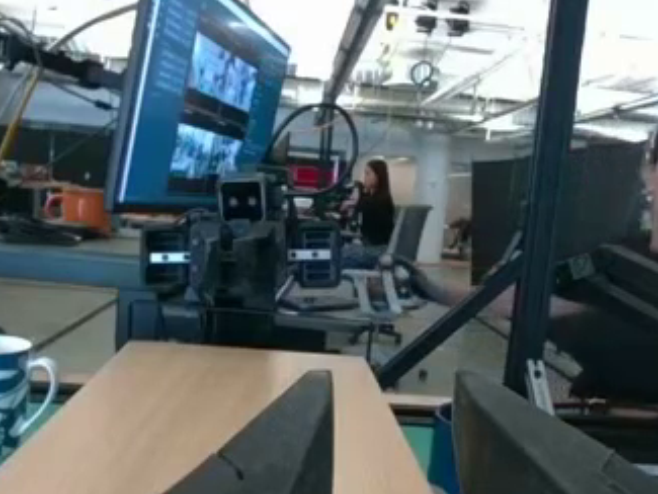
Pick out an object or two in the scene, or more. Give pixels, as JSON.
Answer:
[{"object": "table", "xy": [219, 450]}]

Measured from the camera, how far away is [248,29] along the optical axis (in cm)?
131.8

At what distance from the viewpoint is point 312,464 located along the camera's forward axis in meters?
0.075

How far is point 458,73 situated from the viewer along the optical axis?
4.623m

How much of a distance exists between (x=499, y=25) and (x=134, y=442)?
468.2 centimetres

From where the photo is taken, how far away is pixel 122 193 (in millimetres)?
1023

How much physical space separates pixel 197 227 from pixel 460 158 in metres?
4.178

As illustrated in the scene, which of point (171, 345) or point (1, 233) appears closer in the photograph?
point (171, 345)

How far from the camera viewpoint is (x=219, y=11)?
1.192m

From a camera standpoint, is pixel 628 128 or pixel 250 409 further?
pixel 628 128

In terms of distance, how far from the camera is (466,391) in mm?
96

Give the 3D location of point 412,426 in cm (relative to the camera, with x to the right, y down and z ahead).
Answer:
(9.7, 21.0, 75.6)

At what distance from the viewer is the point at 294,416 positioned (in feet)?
0.276

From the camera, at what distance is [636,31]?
159.77 inches

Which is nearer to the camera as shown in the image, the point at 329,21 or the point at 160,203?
the point at 160,203

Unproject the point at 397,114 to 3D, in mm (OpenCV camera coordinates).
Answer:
(487, -932, 4695)

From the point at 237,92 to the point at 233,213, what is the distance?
74.6cm

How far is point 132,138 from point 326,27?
132.93 inches
